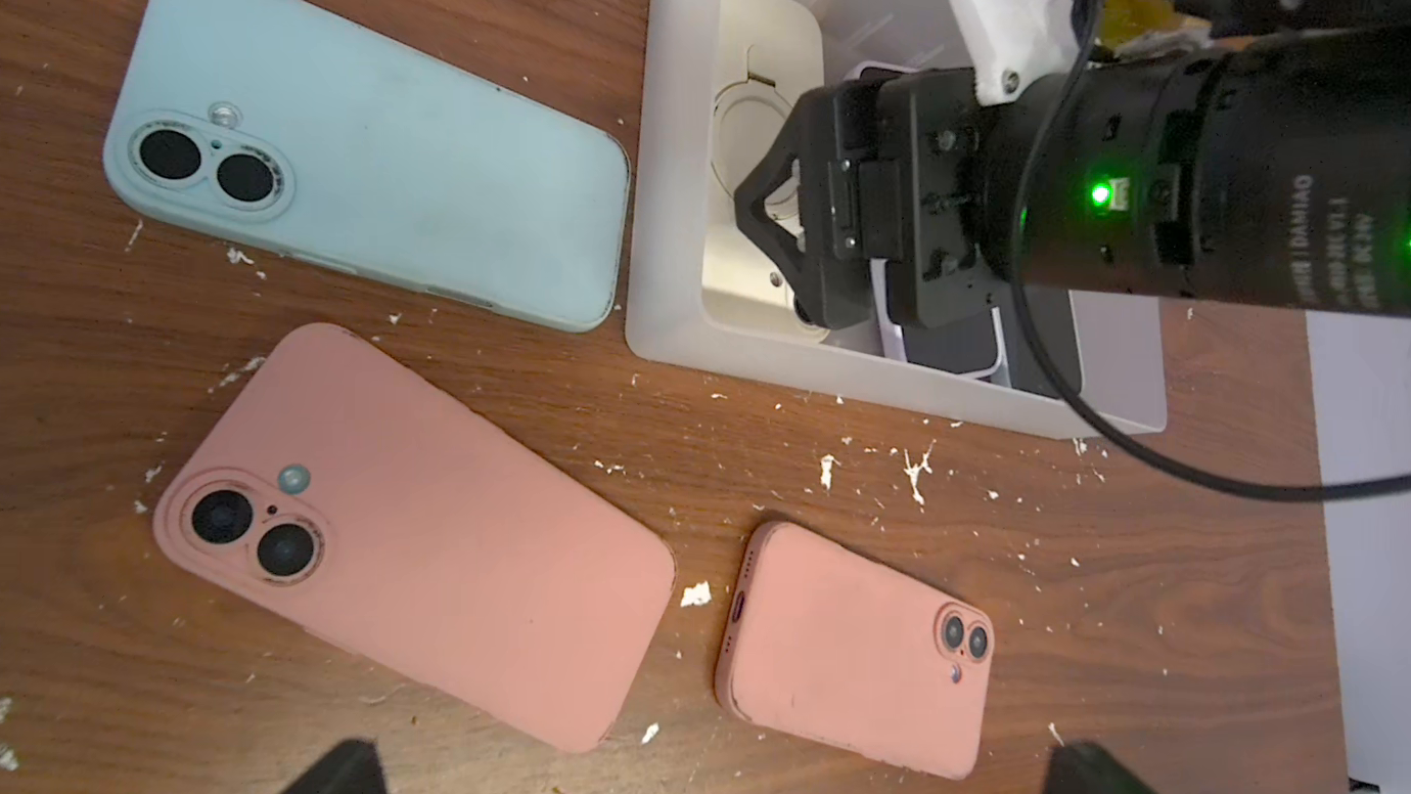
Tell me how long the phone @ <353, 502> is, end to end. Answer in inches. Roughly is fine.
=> 6 inches.
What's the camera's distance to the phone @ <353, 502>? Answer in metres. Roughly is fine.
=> 0.21 metres.
